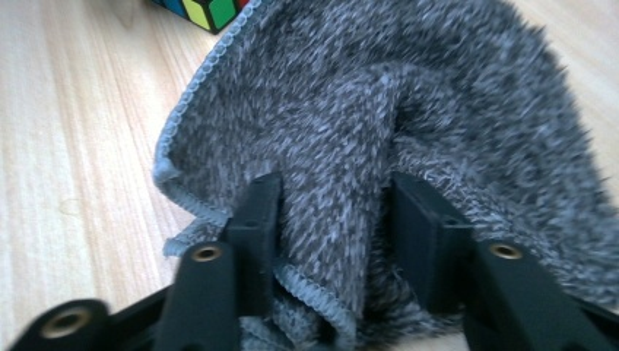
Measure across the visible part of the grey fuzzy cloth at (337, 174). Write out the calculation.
Real size ≈ 12.6 cm
Opposite edges: (155, 174), (597, 174)
Apparent size = 597 − 155 = 442 px
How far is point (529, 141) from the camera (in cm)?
9.9
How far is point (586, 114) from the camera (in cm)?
13.5
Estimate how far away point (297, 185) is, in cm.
9.0
